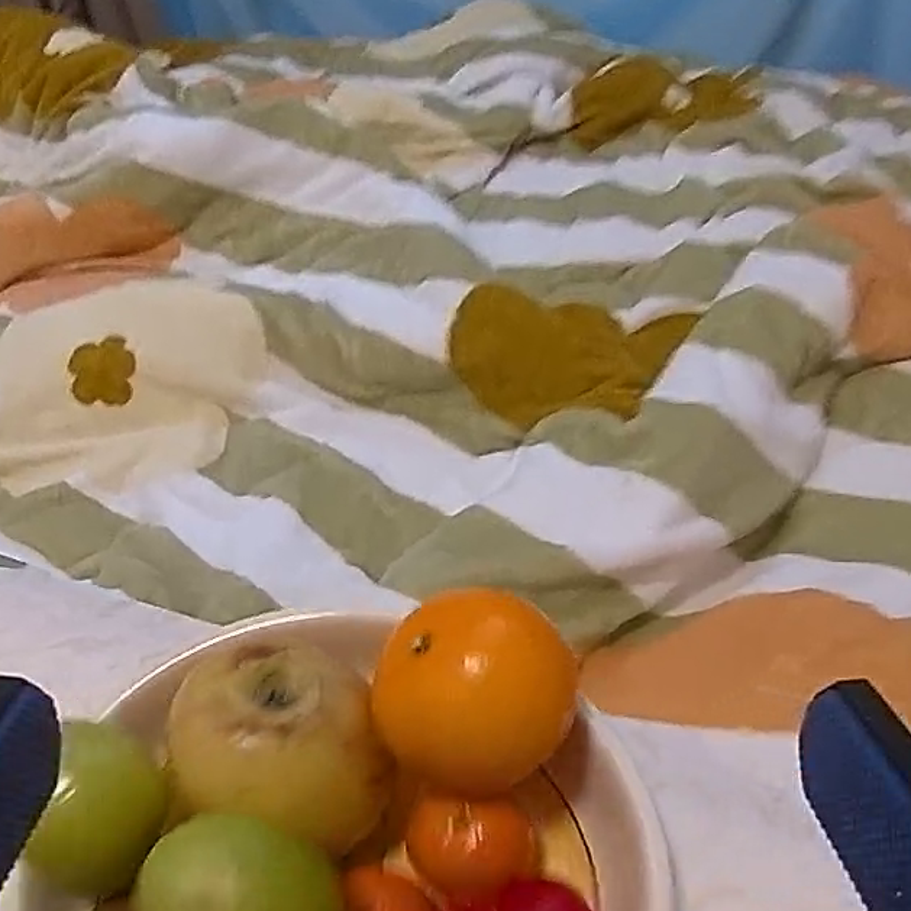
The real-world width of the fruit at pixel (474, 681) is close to 5.8 cm.
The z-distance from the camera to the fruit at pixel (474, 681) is 23.3 cm.
